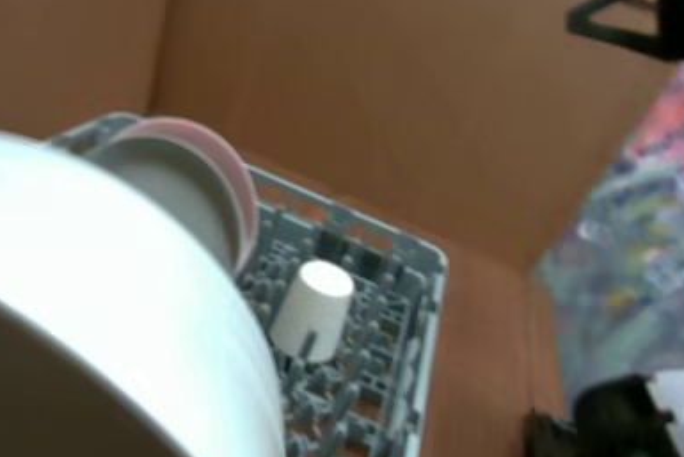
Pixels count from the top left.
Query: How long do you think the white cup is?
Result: About 10.2 centimetres
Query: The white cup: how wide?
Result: About 6.4 centimetres
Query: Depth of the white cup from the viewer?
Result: About 56.3 centimetres
